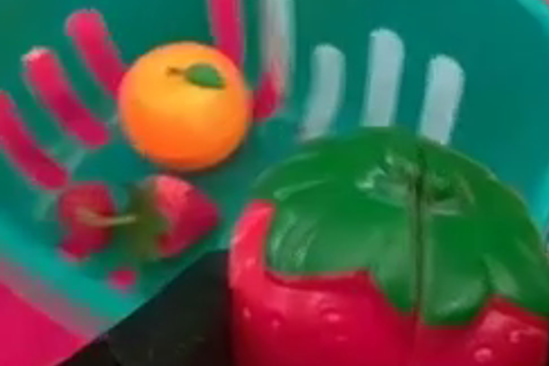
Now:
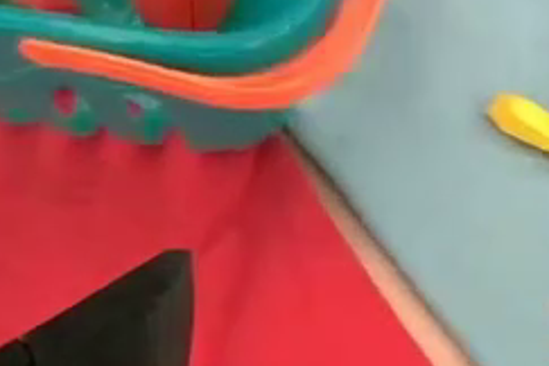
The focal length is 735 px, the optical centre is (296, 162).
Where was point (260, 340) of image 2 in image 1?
out of view
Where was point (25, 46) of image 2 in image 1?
hidden
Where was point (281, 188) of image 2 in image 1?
out of view
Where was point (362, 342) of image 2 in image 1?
out of view
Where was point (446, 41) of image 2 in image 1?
out of view
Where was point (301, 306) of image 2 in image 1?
out of view
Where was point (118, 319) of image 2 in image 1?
on the gripper
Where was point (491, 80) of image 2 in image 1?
out of view
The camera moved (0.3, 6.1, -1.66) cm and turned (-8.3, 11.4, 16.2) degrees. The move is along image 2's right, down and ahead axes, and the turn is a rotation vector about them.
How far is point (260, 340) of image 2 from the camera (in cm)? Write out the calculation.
In image 1: out of view, so can't triangulate
Depth ≈ 24.5 cm
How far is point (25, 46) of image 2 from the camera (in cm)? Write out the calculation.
In image 1: hidden, so can't triangulate
Depth ≈ 18.9 cm
